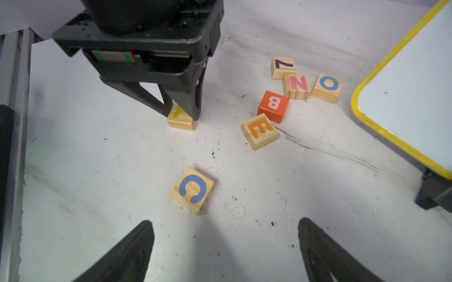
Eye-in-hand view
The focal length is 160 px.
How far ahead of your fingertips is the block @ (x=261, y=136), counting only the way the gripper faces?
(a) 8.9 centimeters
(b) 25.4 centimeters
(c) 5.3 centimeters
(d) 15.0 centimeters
a
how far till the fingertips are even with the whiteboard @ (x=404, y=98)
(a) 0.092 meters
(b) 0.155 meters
a
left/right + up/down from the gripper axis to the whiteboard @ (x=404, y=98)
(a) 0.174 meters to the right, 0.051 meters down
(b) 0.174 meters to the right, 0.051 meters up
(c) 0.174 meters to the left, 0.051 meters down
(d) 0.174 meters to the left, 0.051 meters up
b
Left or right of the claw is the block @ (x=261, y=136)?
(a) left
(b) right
b
